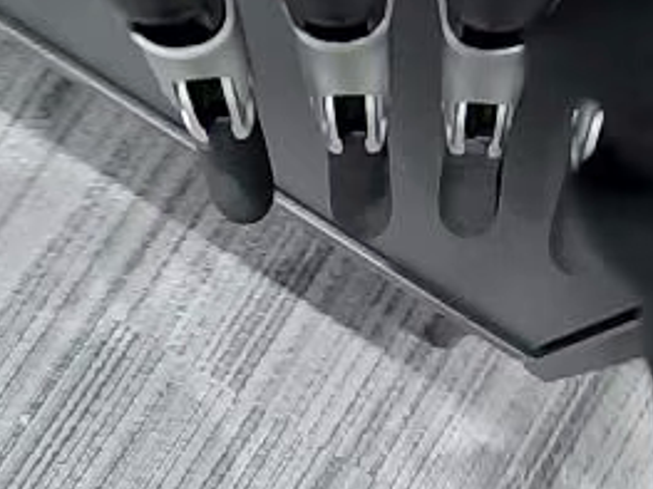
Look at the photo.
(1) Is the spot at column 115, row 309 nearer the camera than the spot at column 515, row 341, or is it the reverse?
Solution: The spot at column 515, row 341
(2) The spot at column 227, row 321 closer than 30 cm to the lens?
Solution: Nope
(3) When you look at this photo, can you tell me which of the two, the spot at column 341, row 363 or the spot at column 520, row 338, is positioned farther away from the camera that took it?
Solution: The spot at column 341, row 363
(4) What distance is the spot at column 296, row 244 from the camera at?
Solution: 65.0 cm
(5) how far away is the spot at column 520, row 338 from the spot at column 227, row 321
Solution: 26.5 cm
